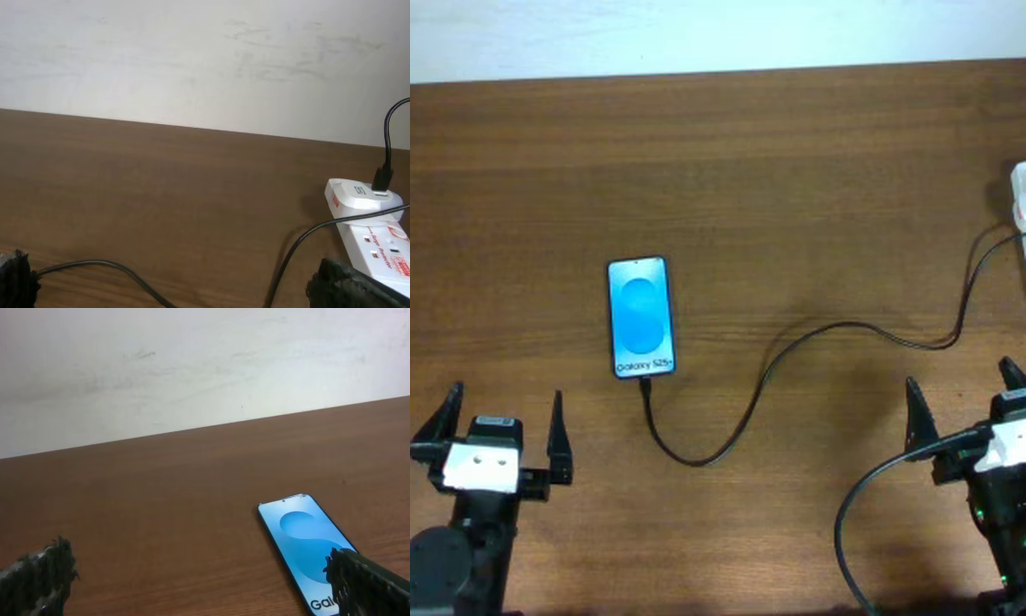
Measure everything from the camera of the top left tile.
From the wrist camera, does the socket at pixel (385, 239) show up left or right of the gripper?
Pretty sure it's right.
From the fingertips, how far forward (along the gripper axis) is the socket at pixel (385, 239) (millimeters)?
Something like 184 mm.
